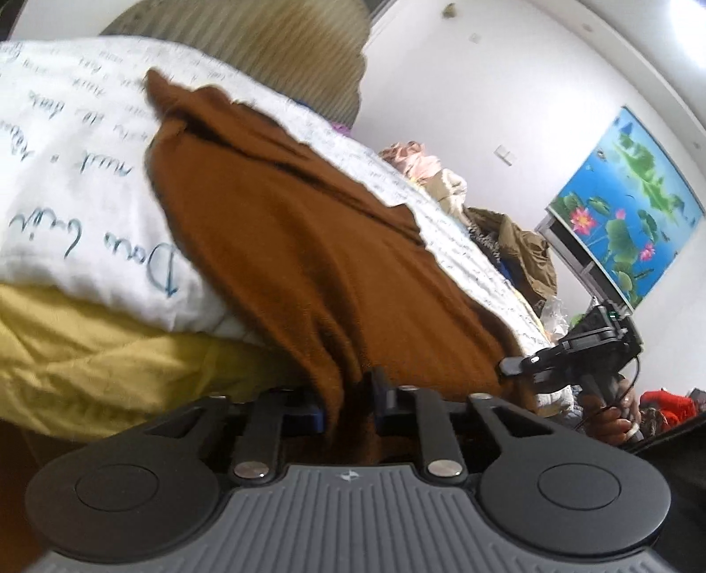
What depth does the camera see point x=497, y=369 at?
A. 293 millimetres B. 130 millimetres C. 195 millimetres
A
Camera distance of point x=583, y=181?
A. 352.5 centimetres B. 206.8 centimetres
B
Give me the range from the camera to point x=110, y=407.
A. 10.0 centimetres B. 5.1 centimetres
A
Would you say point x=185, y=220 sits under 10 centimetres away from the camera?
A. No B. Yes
A
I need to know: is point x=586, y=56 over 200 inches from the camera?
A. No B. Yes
A
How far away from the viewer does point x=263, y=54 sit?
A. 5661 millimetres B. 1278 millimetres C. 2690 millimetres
B
